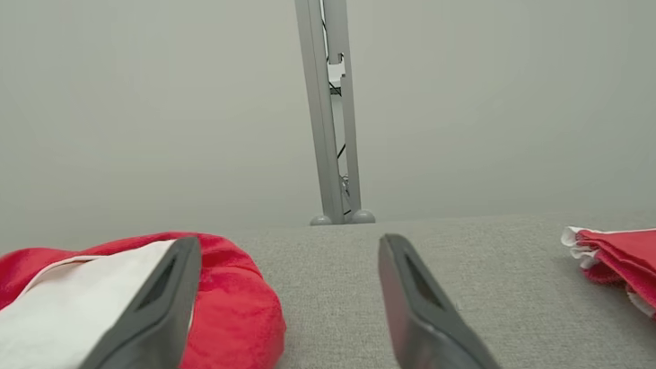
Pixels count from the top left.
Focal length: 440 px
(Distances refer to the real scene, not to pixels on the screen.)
Operator: Compute the norm of the vector from the spot at pixel column 187, row 12 to the spot at pixel column 213, row 70. Round it.
Robot: roughly 9 cm
Operator: what is distance between the spot at pixel column 524, row 145 and the spot at pixel column 1, row 5
Round it.
Robot: roughly 84 cm
Operator: So how far away from us is the spot at pixel column 538, row 112 in this picture? Round it.
Robot: roughly 68 cm
Operator: Depth of the spot at pixel column 213, row 70 from the viewer? Round it.
Robot: roughly 68 cm
Operator: Camera-to-spot at pixel column 1, row 5 range? Round it.
Robot: roughly 66 cm
Operator: Please tell me the depth of the spot at pixel column 187, row 12 as seen from the camera. Round it.
Robot: roughly 66 cm
Operator: Estimate how far from the lens the spot at pixel column 293, row 209 is. Round it.
Robot: roughly 75 cm
Operator: Along the viewing direction, how far away is the spot at pixel column 236, row 151? Round it.
Robot: roughly 72 cm
